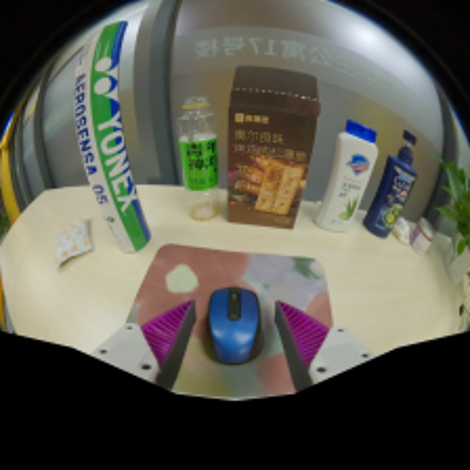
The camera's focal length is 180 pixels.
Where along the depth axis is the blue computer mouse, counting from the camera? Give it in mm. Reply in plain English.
Around 148 millimeters.
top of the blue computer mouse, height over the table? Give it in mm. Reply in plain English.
It reaches 41 millimeters.
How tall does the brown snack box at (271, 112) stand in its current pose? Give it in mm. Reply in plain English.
It stands 237 millimeters high.
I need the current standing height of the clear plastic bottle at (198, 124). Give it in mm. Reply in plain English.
It stands 201 millimeters high.
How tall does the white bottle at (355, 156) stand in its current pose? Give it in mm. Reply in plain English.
Its top is 194 millimeters up.
